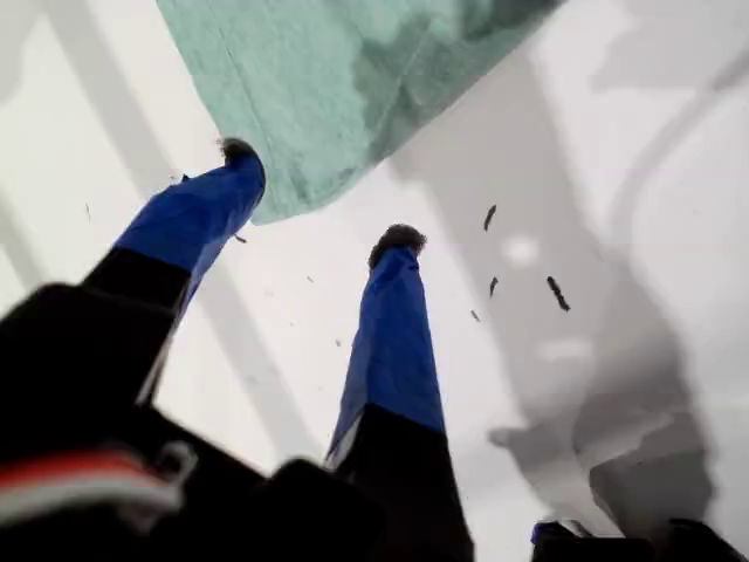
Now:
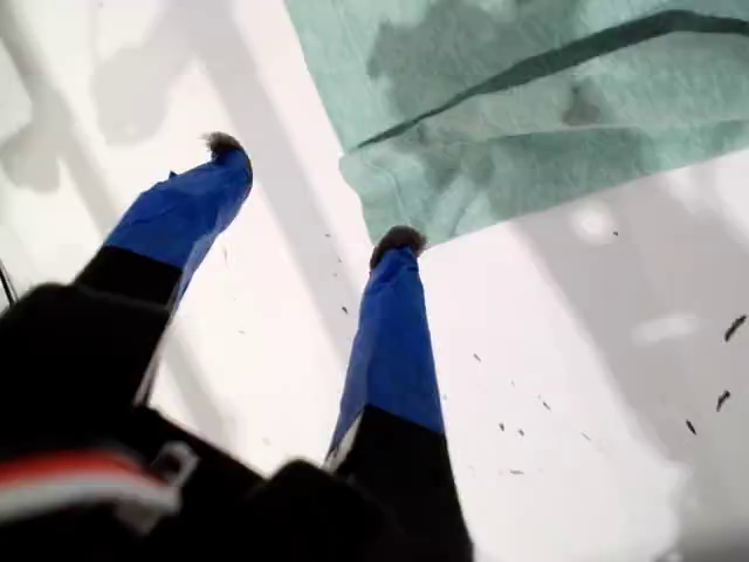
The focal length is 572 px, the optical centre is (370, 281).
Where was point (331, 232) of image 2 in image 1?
[171, 159]
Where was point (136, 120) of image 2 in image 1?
out of view
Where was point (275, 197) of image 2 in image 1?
[117, 130]
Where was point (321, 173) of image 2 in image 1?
[152, 100]
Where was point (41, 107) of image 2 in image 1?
out of view
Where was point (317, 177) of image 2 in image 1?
[149, 104]
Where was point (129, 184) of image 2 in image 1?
out of view
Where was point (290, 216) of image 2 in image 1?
[133, 148]
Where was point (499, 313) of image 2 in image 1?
[321, 216]
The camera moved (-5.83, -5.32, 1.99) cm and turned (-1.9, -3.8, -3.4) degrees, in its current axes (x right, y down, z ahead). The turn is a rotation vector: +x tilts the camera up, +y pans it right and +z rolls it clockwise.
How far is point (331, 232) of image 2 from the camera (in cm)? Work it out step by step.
In image 1: (171, 159)
Lens distortion: small
Without the rotation = (171, 159) rotated by (1.9, 3.8, 3.4) degrees = (219, 131)
Disparity in x = 219 - 331 = -112 px
Pixels from centre = 219 - 370 = -151 px
Depth = (focal length * move right - pixels from centre * move ahead) / disparity = (572 * (-5.83) - (-151) * 1.99) / (-112) = (-3334.76 - (-300.49)) / (-112) = -3034.27 / (-112) = 27.1 cm
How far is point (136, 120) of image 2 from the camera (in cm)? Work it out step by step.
In image 1: out of view, so can't triangulate
Depth by eye ≈ 30.5 cm
